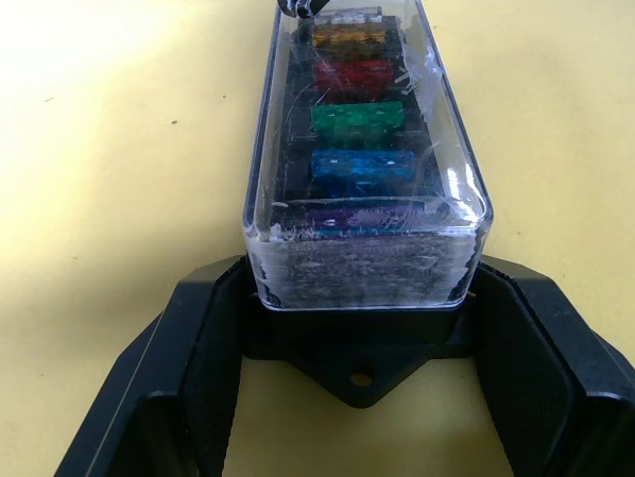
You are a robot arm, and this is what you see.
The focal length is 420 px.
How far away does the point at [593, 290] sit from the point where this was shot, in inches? 3.8 inches or so.
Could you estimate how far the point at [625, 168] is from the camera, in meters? Roughly 0.115 meters from the viewpoint.
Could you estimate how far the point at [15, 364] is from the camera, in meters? It's about 0.098 meters away.
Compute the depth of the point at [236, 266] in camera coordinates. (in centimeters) Maybe 8.2 centimeters.
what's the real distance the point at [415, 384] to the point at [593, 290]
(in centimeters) roughly 4.7 centimeters
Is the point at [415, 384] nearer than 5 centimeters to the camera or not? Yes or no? No.
